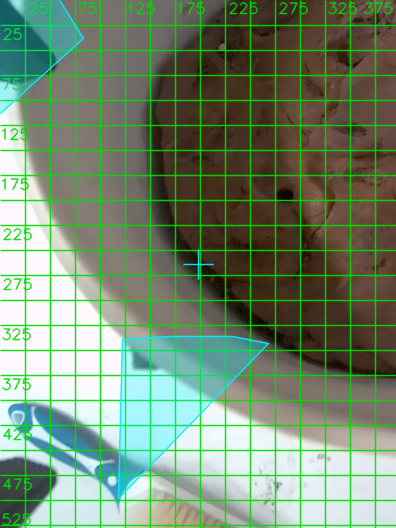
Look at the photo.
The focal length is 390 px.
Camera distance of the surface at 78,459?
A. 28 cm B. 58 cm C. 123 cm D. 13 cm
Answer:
A
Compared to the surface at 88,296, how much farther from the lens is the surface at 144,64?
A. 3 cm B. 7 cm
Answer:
B
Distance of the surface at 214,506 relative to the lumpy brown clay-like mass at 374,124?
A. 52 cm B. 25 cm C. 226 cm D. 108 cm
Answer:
B
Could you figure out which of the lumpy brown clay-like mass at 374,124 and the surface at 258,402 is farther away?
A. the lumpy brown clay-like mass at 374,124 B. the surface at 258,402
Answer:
A
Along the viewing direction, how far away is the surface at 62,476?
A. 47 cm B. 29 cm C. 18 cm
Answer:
B
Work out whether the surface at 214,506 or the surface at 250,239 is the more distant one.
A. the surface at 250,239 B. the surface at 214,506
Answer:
B
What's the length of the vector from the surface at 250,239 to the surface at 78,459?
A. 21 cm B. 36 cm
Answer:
A
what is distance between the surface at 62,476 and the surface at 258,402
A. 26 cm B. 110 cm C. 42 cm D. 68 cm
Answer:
A
